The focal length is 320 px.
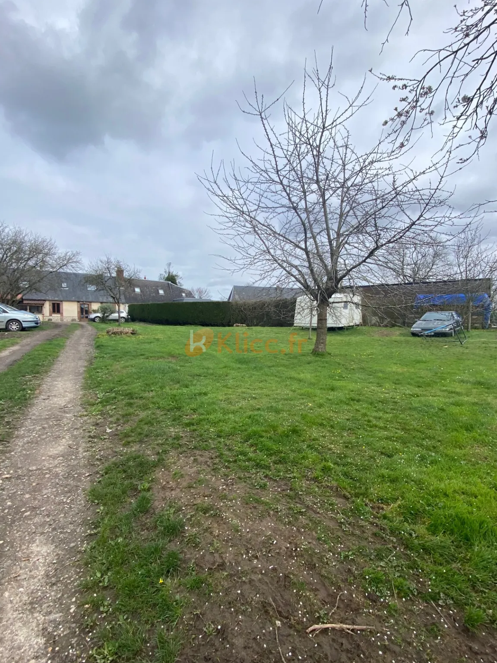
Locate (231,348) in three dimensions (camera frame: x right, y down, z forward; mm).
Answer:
(-643, 672, 12456)

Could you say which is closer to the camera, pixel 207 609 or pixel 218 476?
pixel 207 609

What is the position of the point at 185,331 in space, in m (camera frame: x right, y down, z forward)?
(-3.89, -0.02, 20.16)

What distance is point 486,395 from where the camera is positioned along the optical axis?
592 cm

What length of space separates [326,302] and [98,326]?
17.2 m

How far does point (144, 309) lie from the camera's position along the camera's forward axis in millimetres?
33553

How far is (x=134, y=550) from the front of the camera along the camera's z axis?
219 cm

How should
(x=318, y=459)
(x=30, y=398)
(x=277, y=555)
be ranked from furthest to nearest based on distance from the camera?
(x=30, y=398) → (x=318, y=459) → (x=277, y=555)

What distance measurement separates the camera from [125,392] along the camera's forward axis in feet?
19.1

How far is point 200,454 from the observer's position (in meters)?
3.57

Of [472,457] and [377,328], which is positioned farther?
[377,328]

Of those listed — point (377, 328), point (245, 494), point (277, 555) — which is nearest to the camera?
point (277, 555)

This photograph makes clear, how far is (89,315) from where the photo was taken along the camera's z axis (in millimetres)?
37264

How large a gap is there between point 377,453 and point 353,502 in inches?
39.6

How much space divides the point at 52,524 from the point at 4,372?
6.26 meters

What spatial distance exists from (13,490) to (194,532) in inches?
74.1

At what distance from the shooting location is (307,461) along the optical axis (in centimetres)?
335

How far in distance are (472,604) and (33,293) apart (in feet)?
117

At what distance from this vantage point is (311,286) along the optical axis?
947cm

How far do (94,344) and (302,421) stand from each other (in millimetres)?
10205

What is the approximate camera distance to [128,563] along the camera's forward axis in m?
2.08

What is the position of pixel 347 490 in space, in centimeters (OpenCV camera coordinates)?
(89, 143, 286)

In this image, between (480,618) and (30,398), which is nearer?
(480,618)
